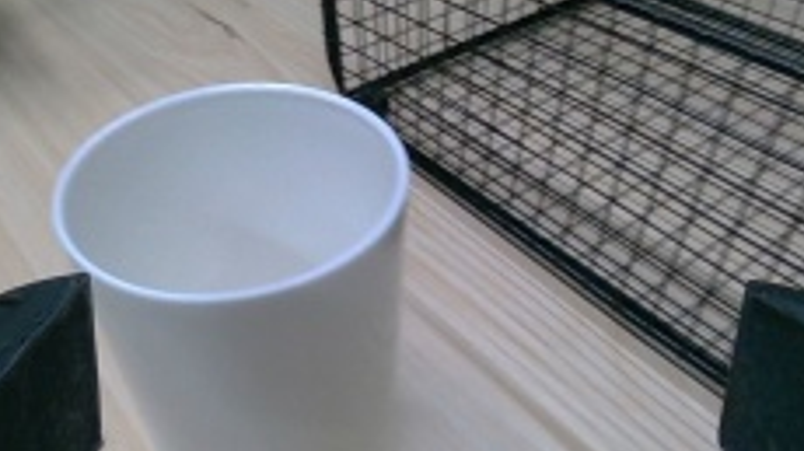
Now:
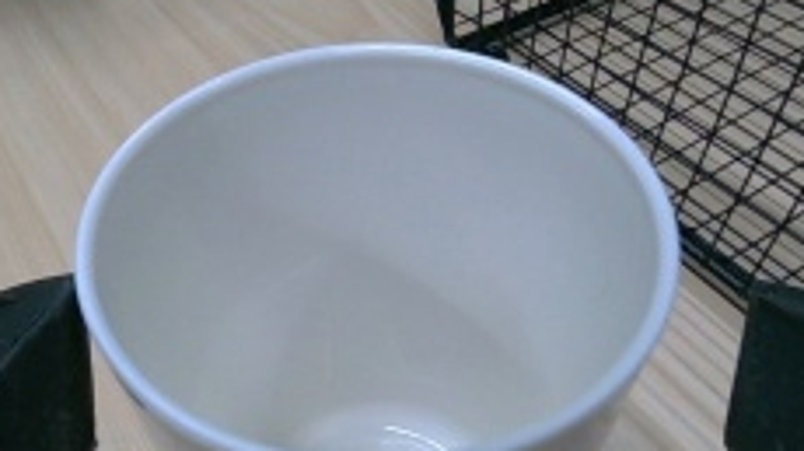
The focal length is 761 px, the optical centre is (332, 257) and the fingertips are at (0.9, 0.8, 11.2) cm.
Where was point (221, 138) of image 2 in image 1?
[146, 153]
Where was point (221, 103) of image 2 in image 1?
[143, 126]
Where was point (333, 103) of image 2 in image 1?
[221, 122]
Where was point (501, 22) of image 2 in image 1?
[381, 78]
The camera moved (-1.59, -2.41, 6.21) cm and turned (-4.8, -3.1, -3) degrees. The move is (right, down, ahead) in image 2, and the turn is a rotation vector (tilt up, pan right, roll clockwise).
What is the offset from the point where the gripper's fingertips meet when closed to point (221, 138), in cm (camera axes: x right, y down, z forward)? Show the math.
Match in image 1: (146, 153)
Lens distortion: small
Without the rotation = (146, 153) rotated by (4.8, 3.1, 3) degrees = (194, 80)
Parallax in y = 80 - 138 = -58 px
Pixels from centre = 80 - 257 = -177 px
Depth = (focal length · move down - pixels from centre · move ahead) / parallax = (761 · (-2.41) - (-177) · 6.21) / (-58) = (-1834.01 - (-1099.17)) / (-58) = -734.84 / (-58) = 12.7 cm
Right of the camera = (x - centre x) · depth / focal length = (221 - 332) · 12.7 / 761 = -1.9 cm
Down from the camera = (y - centre y) · depth / focal length = (138 - 257) · 12.7 / 761 = -2.0 cm
From the fingertips = (right, down, depth) - fingertips = (-1.9, -2.0, 12.7) - (0.9, 0.8, 11.2) = (-2.8, -2.8, 1.5) cm
Would the fingertips close on that exact spot? no
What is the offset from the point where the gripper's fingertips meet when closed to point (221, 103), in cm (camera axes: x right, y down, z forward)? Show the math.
Match in image 1: (143, 126)
Lens distortion: small
Without the rotation = (143, 126) rotated by (4.8, 3.1, 3) degrees = (192, 52)
Parallax in y = 52 - 103 = -51 px
Pixels from centre = 52 - 257 = -205 px
Depth = (focal length · move down - pixels from centre · move ahead) / parallax = (761 · (-2.41) - (-205) · 6.21) / (-51) = (-1834.01 - (-1273.05)) / (-51) = -560.96 / (-51) = 11.0 cm
Right of the camera = (x - centre x) · depth / focal length = (221 - 332) · 11.0 / 761 = -1.6 cm
Down from the camera = (y - centre y) · depth / focal length = (103 - 257) · 11.0 / 761 = -2.2 cm
From the fingertips = (right, down, depth) - fingertips = (-1.6, -2.2, 11.0) - (0.9, 0.8, 11.2) = (-2.5, -3.0, -0.2) cm
Would the fingertips close on that exact spot? no
